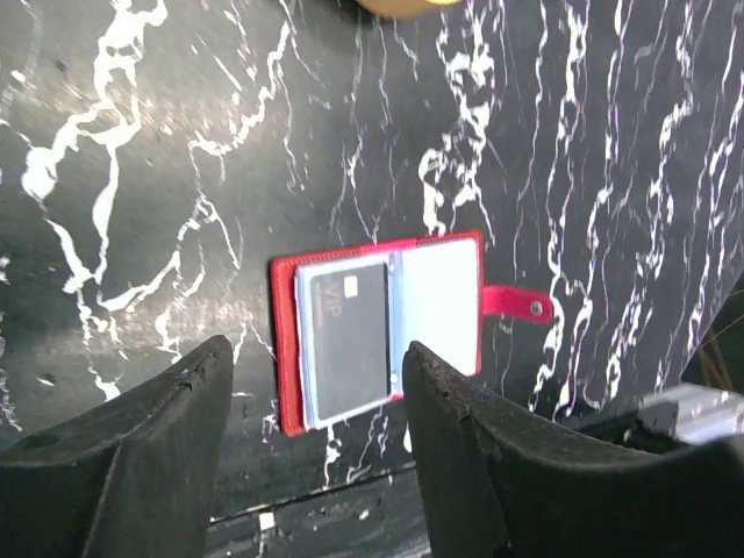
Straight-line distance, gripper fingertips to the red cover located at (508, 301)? about 25.9 centimetres
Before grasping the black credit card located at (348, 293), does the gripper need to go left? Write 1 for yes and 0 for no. 0
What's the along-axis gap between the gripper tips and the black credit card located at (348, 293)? about 11.1 centimetres
